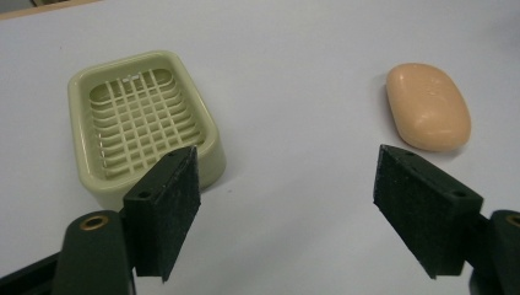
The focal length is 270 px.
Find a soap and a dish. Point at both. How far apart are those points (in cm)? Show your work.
Soap: pixel (427, 107), depth: about 19.8 cm
Dish: pixel (144, 127), depth: about 19.2 cm
Difference in the image plane: about 20.9 cm
Depth difference = 19.8 - 19.2 = 0.6 cm
Straight-line distance = sqrt(difference in the image plane^2 + depth difference^2) = sqrt(20.9^2 + 0.6^2) = 20.9 cm
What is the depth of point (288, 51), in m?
0.28
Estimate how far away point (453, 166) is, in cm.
19.5
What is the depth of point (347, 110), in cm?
22.9
